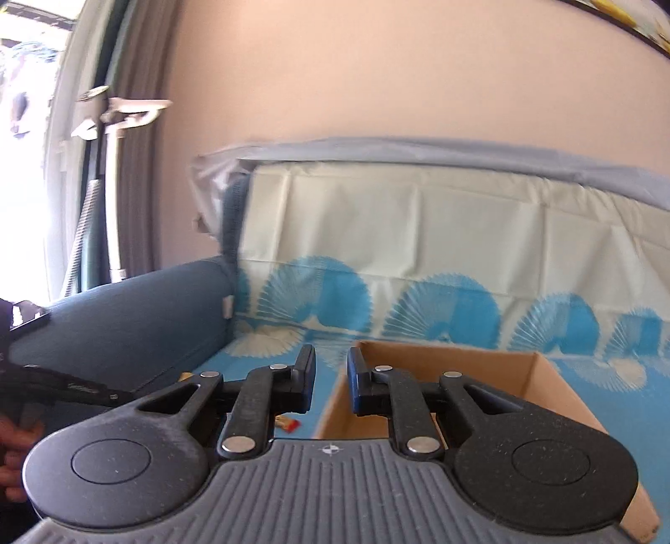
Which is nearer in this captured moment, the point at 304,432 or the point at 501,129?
the point at 304,432

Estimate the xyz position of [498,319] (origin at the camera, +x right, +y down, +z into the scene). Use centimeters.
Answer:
(37.3, 8.4, 62.5)

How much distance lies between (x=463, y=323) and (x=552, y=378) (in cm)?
32.1

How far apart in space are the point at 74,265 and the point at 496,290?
3.467ft

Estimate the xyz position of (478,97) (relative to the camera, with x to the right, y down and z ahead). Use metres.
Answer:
(0.427, -0.531, 0.716)

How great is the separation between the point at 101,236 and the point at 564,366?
1273mm

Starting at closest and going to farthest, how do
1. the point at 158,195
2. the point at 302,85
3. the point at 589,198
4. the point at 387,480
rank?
the point at 387,480 < the point at 589,198 < the point at 302,85 < the point at 158,195

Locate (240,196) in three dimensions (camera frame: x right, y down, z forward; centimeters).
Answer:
(-22.5, -21.2, 73.6)

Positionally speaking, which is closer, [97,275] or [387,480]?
[387,480]

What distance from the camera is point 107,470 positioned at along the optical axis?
0.129 ft

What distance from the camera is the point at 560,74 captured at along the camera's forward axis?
2.063ft

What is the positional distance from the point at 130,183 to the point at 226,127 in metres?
0.371

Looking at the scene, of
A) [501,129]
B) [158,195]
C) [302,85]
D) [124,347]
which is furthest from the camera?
[158,195]

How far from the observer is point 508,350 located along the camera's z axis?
0.624 metres

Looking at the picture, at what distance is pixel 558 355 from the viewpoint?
59.1 cm

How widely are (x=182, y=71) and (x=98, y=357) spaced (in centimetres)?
107.0

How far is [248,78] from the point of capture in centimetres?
84.6

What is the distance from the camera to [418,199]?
0.660 metres

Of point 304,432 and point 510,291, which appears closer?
point 304,432

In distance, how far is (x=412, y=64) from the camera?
740mm

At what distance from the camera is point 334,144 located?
724 millimetres

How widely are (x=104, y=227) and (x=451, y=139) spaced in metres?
1.013

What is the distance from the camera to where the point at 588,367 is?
0.526 m
